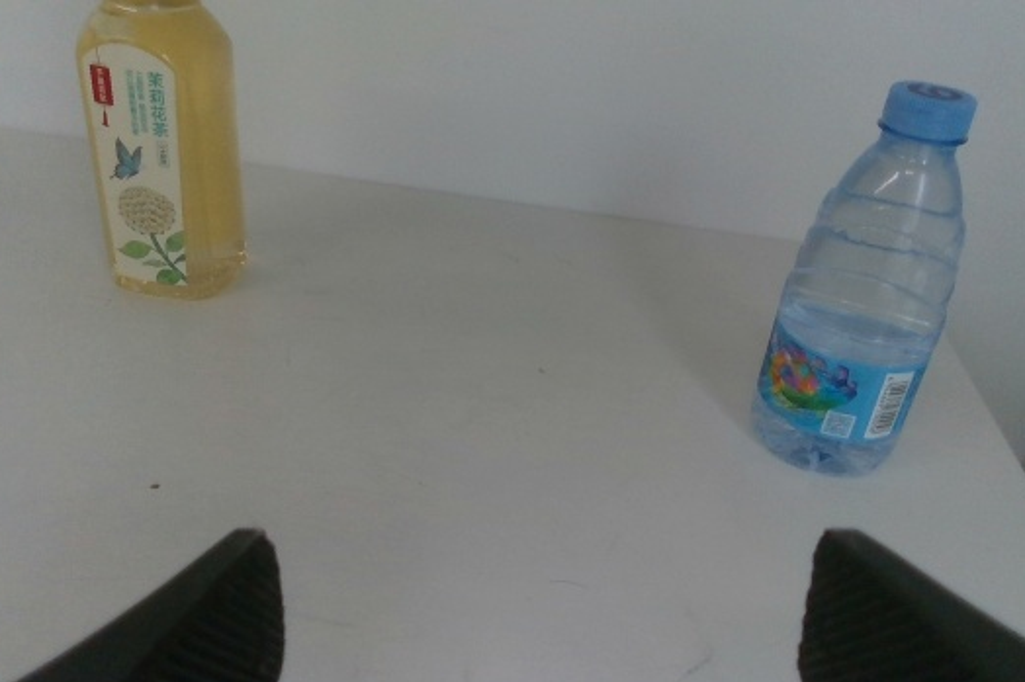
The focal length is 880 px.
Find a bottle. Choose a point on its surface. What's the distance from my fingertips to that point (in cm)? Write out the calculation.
Where the fingertips would meet: pixel (551, 587), depth ≈ 11.9 cm
Bottle: pixel (869, 284), depth ≈ 35.4 cm
Ahead = object depth - fingertip depth = 35.4 - 11.9 = 23.5 cm
Right of the fingertips ≈ 14.0 cm
Down from the fingertips ≈ -5.9 cm
Total distance = sqrt(ahead^2 + right^2 + down^2) = sqrt(23.5^2 + 14.0^2 + (-5.9)^2) = 28.0 cm
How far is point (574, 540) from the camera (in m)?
0.349
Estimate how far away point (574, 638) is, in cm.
30.7
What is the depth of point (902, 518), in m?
0.380
